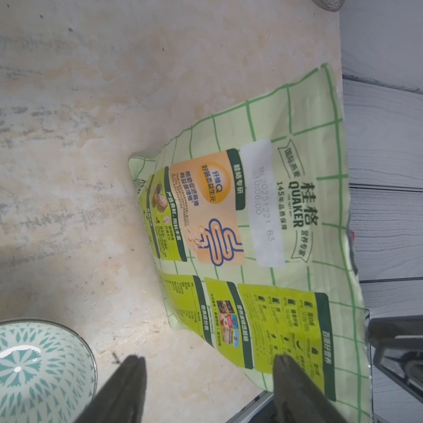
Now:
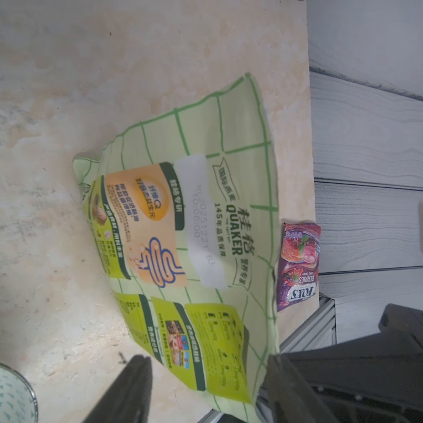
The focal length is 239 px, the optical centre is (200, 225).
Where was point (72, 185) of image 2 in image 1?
[127, 181]
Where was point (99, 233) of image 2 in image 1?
[158, 220]
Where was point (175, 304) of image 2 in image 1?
[228, 284]
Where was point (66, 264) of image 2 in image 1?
[118, 252]
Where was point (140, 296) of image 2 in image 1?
[194, 277]
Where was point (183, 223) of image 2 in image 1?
[244, 203]
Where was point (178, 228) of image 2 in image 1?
[238, 207]
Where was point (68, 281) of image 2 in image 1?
[119, 268]
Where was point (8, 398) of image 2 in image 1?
[69, 367]
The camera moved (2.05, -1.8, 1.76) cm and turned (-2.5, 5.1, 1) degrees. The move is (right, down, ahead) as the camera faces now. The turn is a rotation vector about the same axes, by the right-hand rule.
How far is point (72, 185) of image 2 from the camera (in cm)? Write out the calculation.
In image 1: (127, 181)
Lens distortion: small
With the camera's turn undone = (127, 181) rotated by (2.5, -5.1, -1) degrees = (101, 170)
Shift in x = 101 - 72 = 29 px
Pixels from centre = 101 - 200 = -99 px
Depth = (focal length * move right - pixels from centre * move ahead) / shift = (239 * 2.05 - (-99) * 1.76) / 29 = (489.95 - (-174.24)) / 29 = 664.19 / 29 = 22.9 cm
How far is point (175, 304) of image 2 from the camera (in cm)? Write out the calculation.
In image 1: (228, 284)
Lens distortion: small, but non-square pixels can throw off triangulation
Estimated depth: about 15.0 cm
